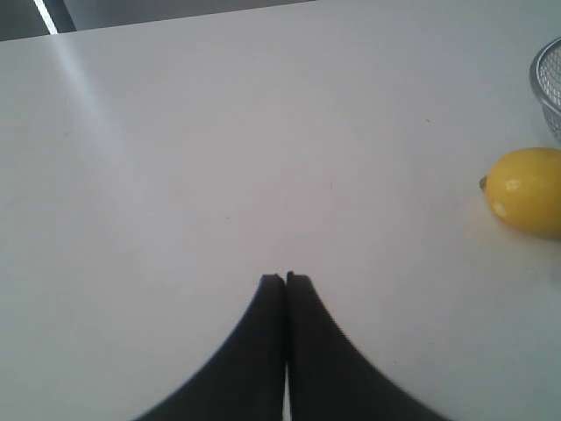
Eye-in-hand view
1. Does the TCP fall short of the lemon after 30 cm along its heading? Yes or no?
No
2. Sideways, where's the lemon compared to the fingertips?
That's 14.4 cm right.
